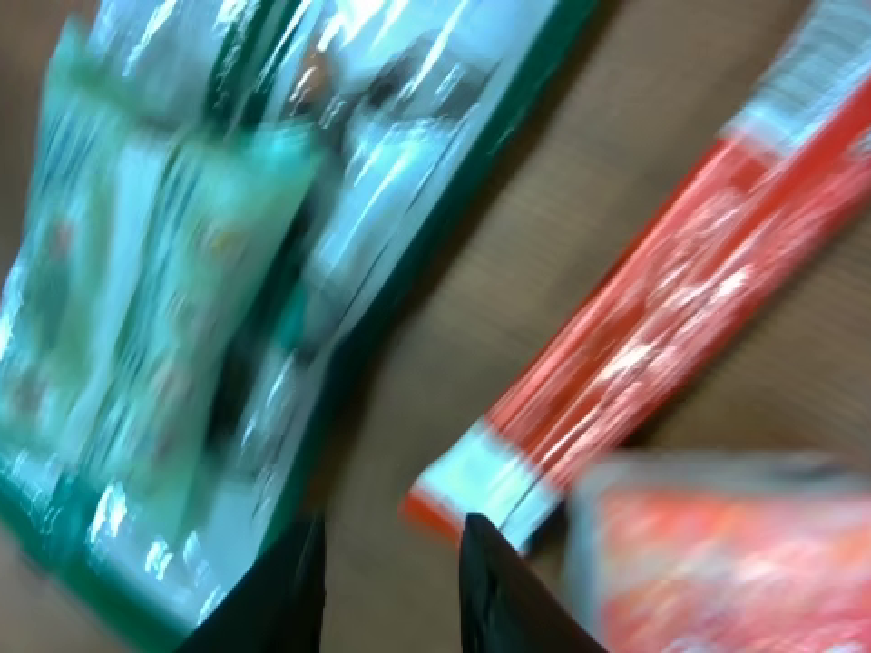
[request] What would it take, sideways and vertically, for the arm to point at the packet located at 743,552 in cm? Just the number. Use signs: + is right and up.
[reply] [6.0, -0.6]
